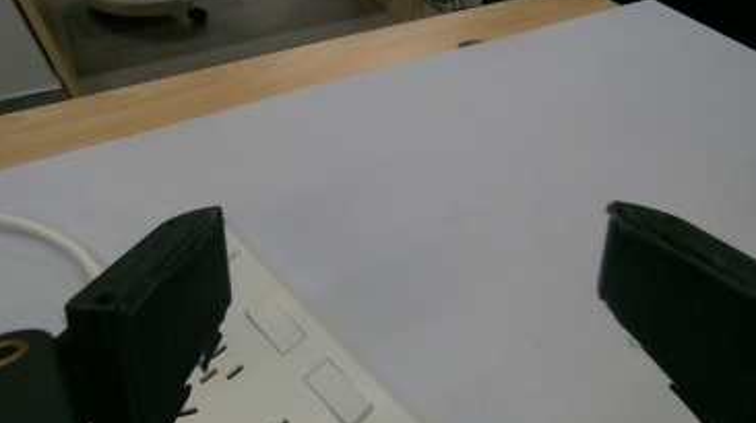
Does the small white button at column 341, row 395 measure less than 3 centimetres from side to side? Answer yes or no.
yes
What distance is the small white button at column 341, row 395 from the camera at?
18.9 centimetres
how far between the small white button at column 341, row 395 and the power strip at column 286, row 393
2.4 centimetres
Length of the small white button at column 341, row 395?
2.9 centimetres
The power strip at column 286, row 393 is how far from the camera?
18.9 centimetres
